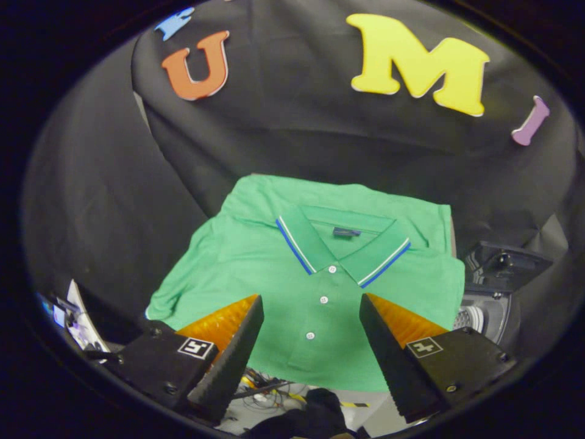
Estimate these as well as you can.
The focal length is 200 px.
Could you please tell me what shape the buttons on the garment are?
Small and round
how far the point at (366, 145) from the shirt at (309, 287)
It's about 58.1 cm.
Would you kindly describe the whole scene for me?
A green polo shirt with striped collar edging is laid out in front of a black cloth backdrop, with two gripper fingers reaching in from the bottom. Colourful letters, including an orange U and a yellow M, are attached to the cloth. Some cables and dark equipment can be seen around the lower edges.
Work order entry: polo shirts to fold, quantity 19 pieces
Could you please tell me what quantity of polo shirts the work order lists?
The work order lists 19 pieces.
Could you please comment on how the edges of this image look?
The edges are dark and rounded off, with the curved distortion of a wide-angle lens.
